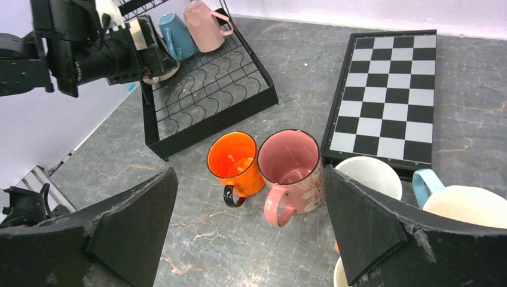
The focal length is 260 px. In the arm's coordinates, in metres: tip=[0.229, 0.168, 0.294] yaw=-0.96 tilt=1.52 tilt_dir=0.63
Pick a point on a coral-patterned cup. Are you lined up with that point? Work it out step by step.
Coral-patterned cup: pixel (289, 162)
Going straight down, the gripper lands at: (311, 267)
Gap right in the picture ~ -0.009 m
Gap up in the picture ~ 0.147 m
Picture right, in the arm's axes = (cos(yaw), sin(yaw)) = (cos(-0.96), sin(-0.96)) = (0.574, -0.819)
Picture up, in the arm's axes = (-sin(yaw), cos(yaw)) = (0.819, 0.574)
Move = gap right * picture right + gap up * picture up = -0.009 * (0.574, -0.819) + 0.147 * (0.819, 0.574) = (0.115, 0.092) m
New position = tip + move = (0.229, 0.168) + (0.115, 0.092) = (0.344, 0.260) m
Distance to move = sqrt(0.115**2 + 0.092**2) = 0.147 m
Lined up (within 0.02 m)? 0.147 >= 0.02, so no
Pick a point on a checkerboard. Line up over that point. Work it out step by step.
Checkerboard: pixel (381, 116)
Going straight down, the gripper lands at: (311, 267)
Gap right in the picture ~ 0.147 m
Gap up in the picture ~ 0.214 m
Picture right, in the arm's axes = (cos(yaw), sin(yaw)) = (cos(-0.96), sin(-0.96)) = (0.574, -0.819)
Picture up, in the arm's axes = (-sin(yaw), cos(yaw)) = (0.819, 0.574)
Move = gap right * picture right + gap up * picture up = 0.147 * (0.574, -0.819) + 0.214 * (0.819, 0.574) = (0.260, 0.002) m
New position = tip + move = (0.229, 0.168) + (0.260, 0.002) = (0.489, 0.170) m
Distance to move = sqrt(0.260**2 + 0.002**2) = 0.260 m
Lined up already (within 0.02 m)? 0.260 >= 0.02, so no
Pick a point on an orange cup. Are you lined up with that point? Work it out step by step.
Orange cup: pixel (233, 150)
Going straight down, the gripper lands at: (311, 267)
Gap right in the picture ~ -0.109 m
Gap up in the picture ~ 0.191 m
Picture right, in the arm's axes = (cos(yaw), sin(yaw)) = (cos(-0.96), sin(-0.96)) = (0.574, -0.819)
Picture up, in the arm's axes = (-sin(yaw), cos(yaw)) = (0.819, 0.574)
Move = gap right * picture right + gap up * picture up = -0.109 * (0.574, -0.819) + 0.191 * (0.819, 0.574) = (0.094, 0.199) m
New position = tip + move = (0.229, 0.168) + (0.094, 0.199) = (0.323, 0.367) m
Distance to move = sqrt(0.094**2 + 0.199**2) = 0.220 m
Lined up (within 0.02 m)? 0.220 >= 0.02, so no
